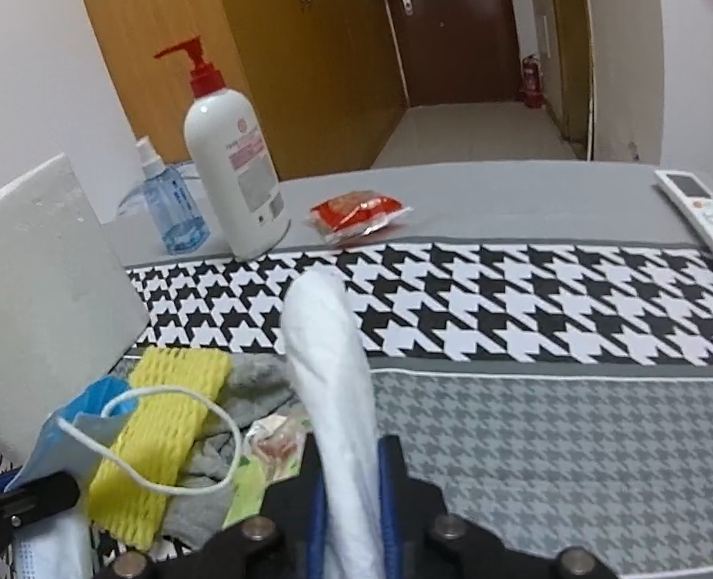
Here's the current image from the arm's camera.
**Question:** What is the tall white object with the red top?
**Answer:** It is a pump bottle.

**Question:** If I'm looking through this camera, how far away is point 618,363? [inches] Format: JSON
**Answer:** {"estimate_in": 7.6}

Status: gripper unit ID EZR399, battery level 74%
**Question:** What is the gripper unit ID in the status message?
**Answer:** The gripper unit ID is EZR399.

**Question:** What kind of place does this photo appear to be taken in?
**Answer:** It appears to be an indoor room with a hallway leading to a door.

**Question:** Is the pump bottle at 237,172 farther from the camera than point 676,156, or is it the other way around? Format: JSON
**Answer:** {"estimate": "point 676,156"}

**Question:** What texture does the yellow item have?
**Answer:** It has a bumpy, net-like texture.

